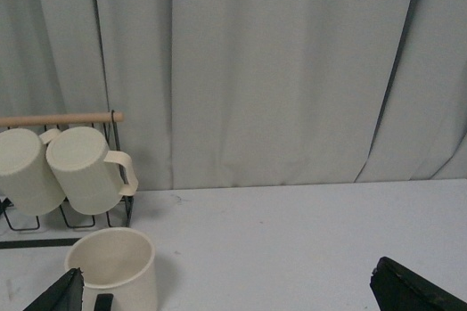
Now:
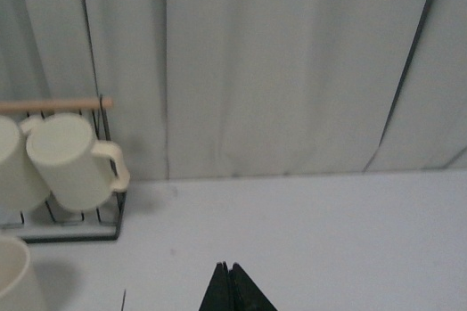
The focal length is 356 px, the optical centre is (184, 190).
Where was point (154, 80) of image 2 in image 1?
[160, 96]
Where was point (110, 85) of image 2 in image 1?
[120, 101]
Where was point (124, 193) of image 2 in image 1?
[131, 200]
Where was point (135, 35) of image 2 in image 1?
[143, 56]
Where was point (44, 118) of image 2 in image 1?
[60, 131]
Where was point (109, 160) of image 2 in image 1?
[119, 167]
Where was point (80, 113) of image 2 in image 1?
[93, 126]
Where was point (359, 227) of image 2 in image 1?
[350, 231]
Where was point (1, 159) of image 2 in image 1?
[23, 165]
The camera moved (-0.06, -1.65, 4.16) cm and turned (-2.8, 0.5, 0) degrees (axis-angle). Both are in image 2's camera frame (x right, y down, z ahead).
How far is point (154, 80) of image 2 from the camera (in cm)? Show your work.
Same point in image 1: (160, 96)
Lens distortion: small
Corrected for the turn = (160, 96) rotated by (2.8, -0.5, 0) degrees = (157, 77)
Shift in x = 157 − 154 = 3 px, too small to triangulate
Depth ≈ 48.7 cm
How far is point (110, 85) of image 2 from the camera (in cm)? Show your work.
Same point in image 1: (120, 101)
Lens distortion: small
Corrected for the turn = (120, 101) rotated by (2.8, -0.5, 0) degrees = (116, 82)
Shift in x = 116 − 110 = 6 px, too small to triangulate
Depth ≈ 48.6 cm
